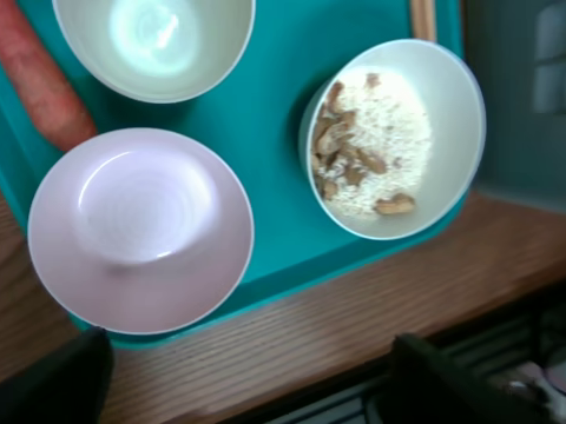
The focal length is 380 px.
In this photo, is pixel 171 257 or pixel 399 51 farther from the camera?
pixel 171 257

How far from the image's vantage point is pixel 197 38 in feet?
0.732

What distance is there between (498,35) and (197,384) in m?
0.336

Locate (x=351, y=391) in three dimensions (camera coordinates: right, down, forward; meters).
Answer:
(0.059, 0.156, 0.336)

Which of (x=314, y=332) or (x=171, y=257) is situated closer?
(x=171, y=257)

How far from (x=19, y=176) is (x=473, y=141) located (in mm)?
285

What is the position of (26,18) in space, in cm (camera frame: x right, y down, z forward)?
(-14.2, -10.7, 19.9)

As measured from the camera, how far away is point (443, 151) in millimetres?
277

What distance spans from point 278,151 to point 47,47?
0.499 feet

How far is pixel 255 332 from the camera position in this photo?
1.008 ft

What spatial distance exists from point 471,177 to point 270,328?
18.4 cm

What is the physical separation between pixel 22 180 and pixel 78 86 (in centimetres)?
6.5

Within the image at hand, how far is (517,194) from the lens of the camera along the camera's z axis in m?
0.292

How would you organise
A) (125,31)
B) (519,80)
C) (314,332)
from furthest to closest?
1. (314,332)
2. (519,80)
3. (125,31)

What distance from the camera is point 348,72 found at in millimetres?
256

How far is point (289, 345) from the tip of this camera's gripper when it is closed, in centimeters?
24.0

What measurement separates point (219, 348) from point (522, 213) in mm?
290

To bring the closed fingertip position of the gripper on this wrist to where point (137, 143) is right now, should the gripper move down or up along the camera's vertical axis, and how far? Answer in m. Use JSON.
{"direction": "up", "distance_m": 0.072}

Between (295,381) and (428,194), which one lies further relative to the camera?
(295,381)

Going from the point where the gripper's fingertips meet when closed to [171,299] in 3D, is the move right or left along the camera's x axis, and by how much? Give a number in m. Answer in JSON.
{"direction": "left", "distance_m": 0.063}

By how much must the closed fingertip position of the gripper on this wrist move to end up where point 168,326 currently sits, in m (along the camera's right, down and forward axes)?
(-0.061, 0.035, 0.131)

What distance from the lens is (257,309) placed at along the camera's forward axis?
0.991 feet

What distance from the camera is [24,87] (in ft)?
0.611

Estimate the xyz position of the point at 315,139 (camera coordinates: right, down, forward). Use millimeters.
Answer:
(20, -47, 250)

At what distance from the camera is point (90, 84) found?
0.218m

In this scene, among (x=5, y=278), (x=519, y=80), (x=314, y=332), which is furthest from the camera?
(x=314, y=332)

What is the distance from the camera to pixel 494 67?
0.901 feet
